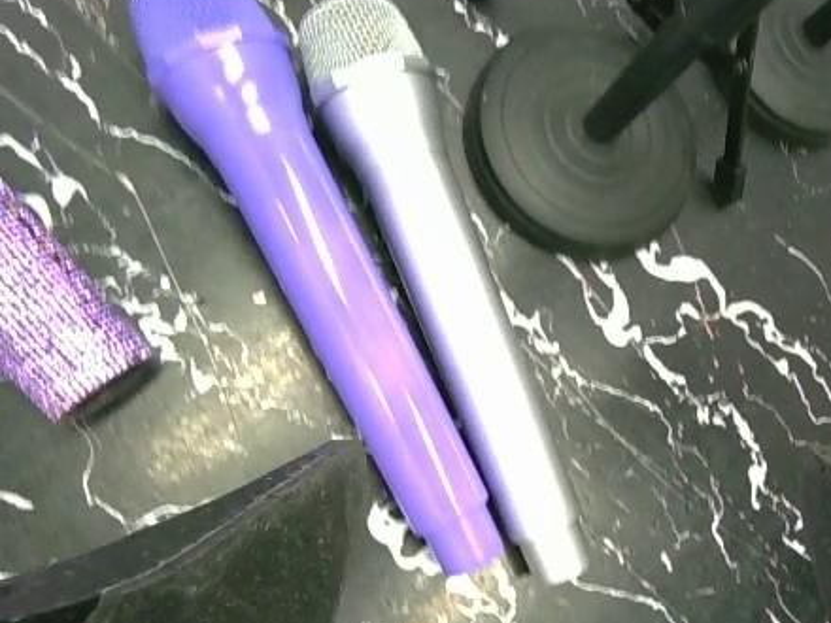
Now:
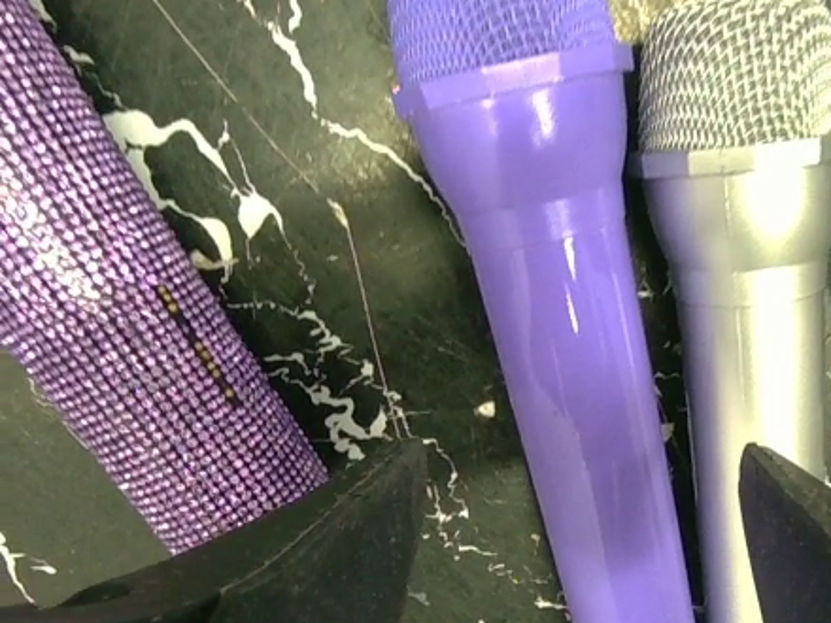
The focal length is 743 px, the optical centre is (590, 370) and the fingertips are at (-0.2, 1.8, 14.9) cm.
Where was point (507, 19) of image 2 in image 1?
[201, 9]
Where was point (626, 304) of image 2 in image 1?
[331, 190]
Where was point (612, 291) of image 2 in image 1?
[318, 179]
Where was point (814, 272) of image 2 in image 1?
[437, 142]
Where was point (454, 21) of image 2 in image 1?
[173, 14]
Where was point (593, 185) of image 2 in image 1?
[282, 104]
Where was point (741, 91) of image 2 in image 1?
[351, 40]
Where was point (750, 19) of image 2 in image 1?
[346, 7]
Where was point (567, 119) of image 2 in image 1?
[253, 63]
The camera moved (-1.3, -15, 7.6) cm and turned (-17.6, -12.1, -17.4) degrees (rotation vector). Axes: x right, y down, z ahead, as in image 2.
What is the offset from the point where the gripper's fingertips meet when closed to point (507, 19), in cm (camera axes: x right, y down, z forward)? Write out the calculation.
Match in image 1: (201, 9)
Lens distortion: small
Corrected for the turn = (201, 9) rotated by (17.6, 12.1, 17.4) degrees = (492, -390)
Disparity in y = -390 - 19 = -409 px
Pixels from centre = -390 - 370 = -760 px
Depth = (focal length × move down - pixels from centre × move ahead) / disparity = (743 × (-15) - (-760) × 7.6) / (-409) = (-11145 - (-5776)) / (-409) = -5369 / (-409) = 13.1 cm
Right of the camera = (x - centre x) × depth / focal length = (507 - 590) × 13.1 / 743 = -1.5 cm
Down from the camera = (y - centre y) × depth / focal length = (19 - 370) × 13.1 / 743 = -6.2 cm
Offset = (right, down, depth) - fingertips = (-1.5, -6.2, 13.1) - (-0.2, 1.8, 14.9) = (-1.3, -8.0, -1.8) cm
Between the fingers? no
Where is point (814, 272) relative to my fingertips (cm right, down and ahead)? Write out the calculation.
Match in image 1: (437, 142)
Lens distortion: small
Corrected for the turn = (437, 142) rotated by (17.6, 12.1, 17.4) degrees = (708, -154)
Disparity in y = -154 - 272 = -426 px
Pixels from centre = -154 - 370 = -524 px
Depth = (focal length × move down - pixels from centre × move ahead) / disparity = (743 × (-15) - (-524) × 7.6) / (-426) = (-11145 - (-3982.4)) / (-426) = -7162.6 / (-426) = 16.8 cm
Right of the camera = (x - centre x) × depth / focal length = (814 - 590) × 16.8 / 743 = 5.1 cm
Down from the camera = (y - centre y) × depth / focal length = (272 - 370) × 16.8 / 743 = -2.2 cm
Offset = (right, down, depth) - fingertips = (5.1, -2.2, 16.8) - (-0.2, 1.8, 14.9) = (5.3, -4.0, 1.9) cm
Between the fingers? no
